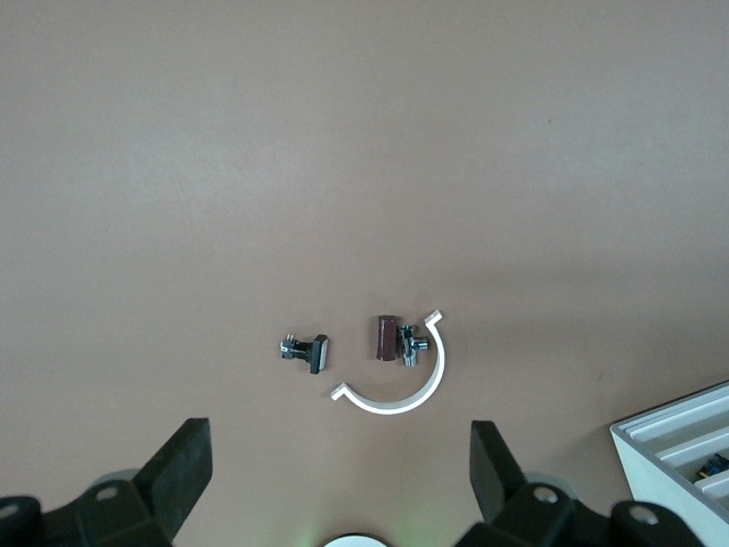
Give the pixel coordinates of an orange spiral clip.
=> Orange spiral clip not visible.
Do you have the black clip in sight? True or false?
=> True.
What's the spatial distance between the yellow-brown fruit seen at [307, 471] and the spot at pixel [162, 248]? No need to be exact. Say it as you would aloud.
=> Not found.
